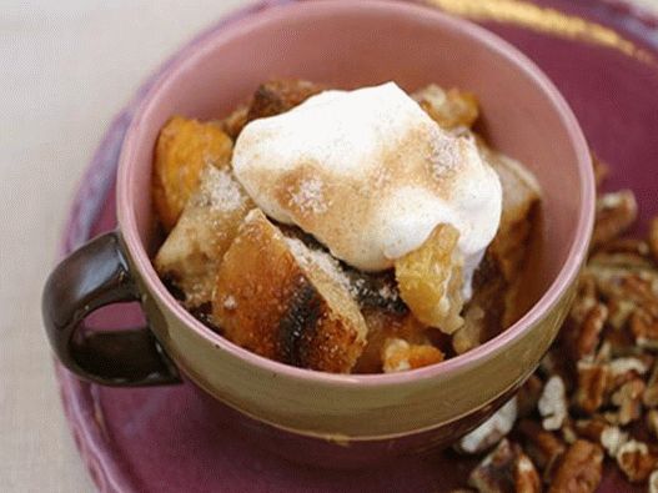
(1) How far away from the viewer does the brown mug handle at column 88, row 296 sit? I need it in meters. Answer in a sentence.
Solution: Seen from the camera, the brown mug handle at column 88, row 296 lies at a depth of 0.377 m.
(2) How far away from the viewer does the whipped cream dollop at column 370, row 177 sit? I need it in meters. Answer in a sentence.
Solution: Seen from the camera, the whipped cream dollop at column 370, row 177 lies at a depth of 0.377 m.
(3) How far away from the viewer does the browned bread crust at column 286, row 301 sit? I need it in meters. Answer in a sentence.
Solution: Seen from the camera, the browned bread crust at column 286, row 301 lies at a depth of 0.367 m.
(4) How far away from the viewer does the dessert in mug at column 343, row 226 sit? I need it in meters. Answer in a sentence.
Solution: Seen from the camera, the dessert in mug at column 343, row 226 lies at a depth of 0.374 m.
